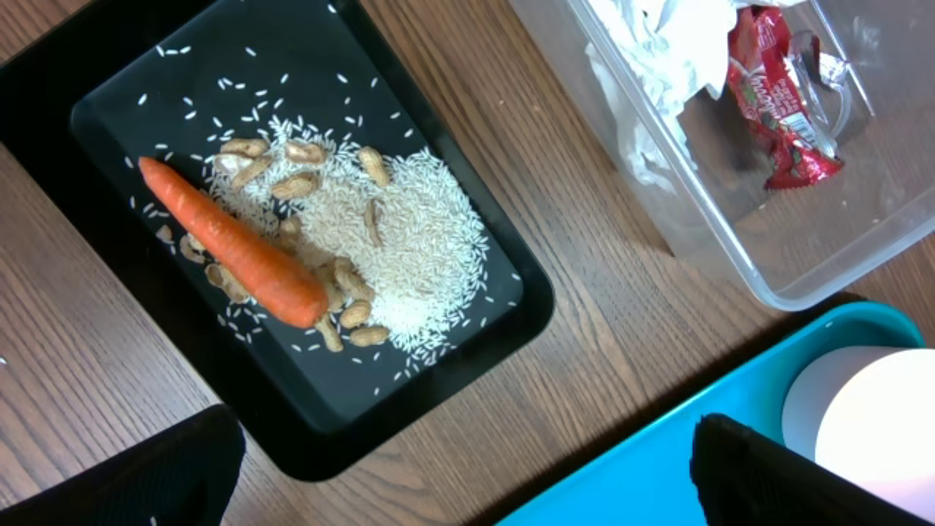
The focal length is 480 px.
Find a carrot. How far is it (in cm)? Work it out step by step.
Location: (278, 279)
Edges: (139, 159), (317, 317)
Span in the image = √((317 − 139)² + (317 − 159)²) = 238 px
Real span ≈ 13.6 cm
Distance = focal length × real span / span in the image = 480 × 13.6 / 238 = 27.4 cm
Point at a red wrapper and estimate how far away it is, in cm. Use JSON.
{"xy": [761, 82], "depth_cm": 25.3}
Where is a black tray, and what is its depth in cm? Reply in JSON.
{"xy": [313, 437], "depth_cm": 30.4}
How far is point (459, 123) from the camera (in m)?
0.29
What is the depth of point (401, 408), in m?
0.30
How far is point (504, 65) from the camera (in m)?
0.29
